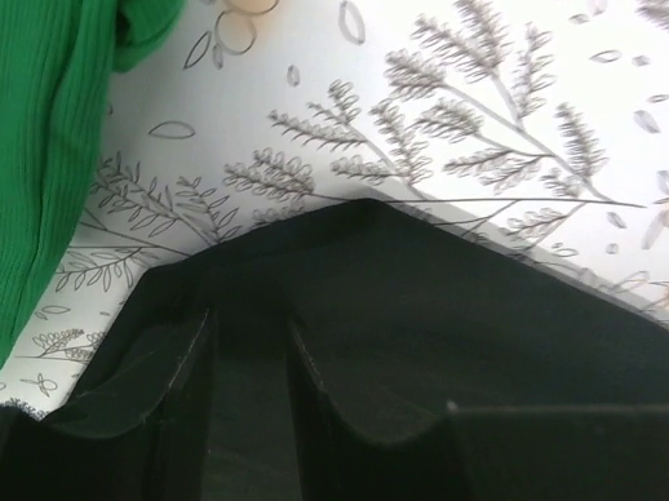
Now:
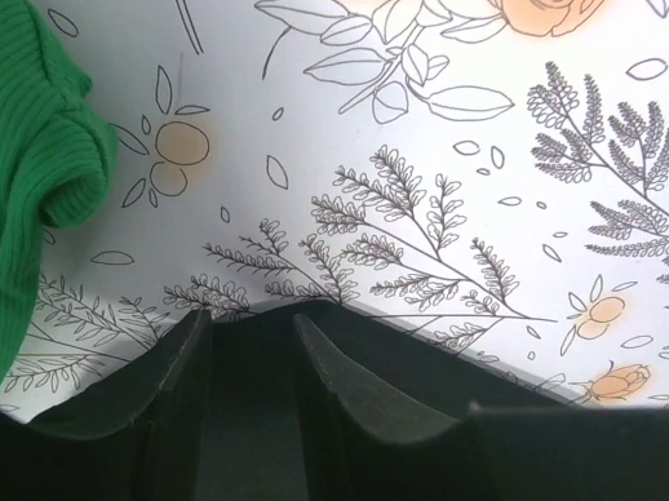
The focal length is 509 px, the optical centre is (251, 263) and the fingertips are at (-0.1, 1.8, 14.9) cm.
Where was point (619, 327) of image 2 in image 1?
out of view
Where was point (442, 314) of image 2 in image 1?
[519, 198]
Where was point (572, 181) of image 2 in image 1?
out of view
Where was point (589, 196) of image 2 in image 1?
out of view
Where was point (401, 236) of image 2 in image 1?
[481, 102]
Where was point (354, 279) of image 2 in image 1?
[428, 155]
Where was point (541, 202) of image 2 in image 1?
[644, 56]
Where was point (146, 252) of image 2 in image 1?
[208, 123]
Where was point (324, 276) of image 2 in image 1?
[395, 152]
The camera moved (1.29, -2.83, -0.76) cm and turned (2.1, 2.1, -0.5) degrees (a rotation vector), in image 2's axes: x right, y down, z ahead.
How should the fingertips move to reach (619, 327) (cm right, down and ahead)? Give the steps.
Same point in image 1: out of view, so can't triangulate
Depth by eye: about 16.0 cm
Right of the camera: about 11.7 cm
Down from the camera: about 2.1 cm
From the fingertips = (right, down, depth) - fingertips = (11.7, 2.1, 16.0) - (-0.1, 1.8, 14.9) = (11.8, 0.3, 1.1) cm
Between the fingers? no
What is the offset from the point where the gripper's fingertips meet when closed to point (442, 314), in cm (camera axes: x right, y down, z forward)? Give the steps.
Same point in image 1: (519, 198)
Lens distortion: small
Without the rotation = (519, 198) rotated by (-2.1, -2.1, 0.5) degrees = (495, 220)
Parallax in y = 220 - 314 = -94 px
Pixels from centre = 220 - 263 = -43 px
Depth = (focal length * move down - pixels from centre * move ahead) / parallax = (509 * (-2.83) - (-43) * (-0.76)) / (-94) = (-1440.47 - 32.68) / (-94) = -1473.15 / (-94) = 15.7 cm
Right of the camera = (x - centre x) * depth / focal length = (442 - 251) * 15.7 / 509 = 5.9 cm
Down from the camera = (y - centre y) * depth / focal length = (314 - 263) * 15.7 / 509 = 1.6 cm
From the fingertips = (right, down, depth) - fingertips = (5.9, 1.6, 15.7) - (-0.1, 1.8, 14.9) = (6.0, -0.2, 0.8) cm
Between the fingers? no
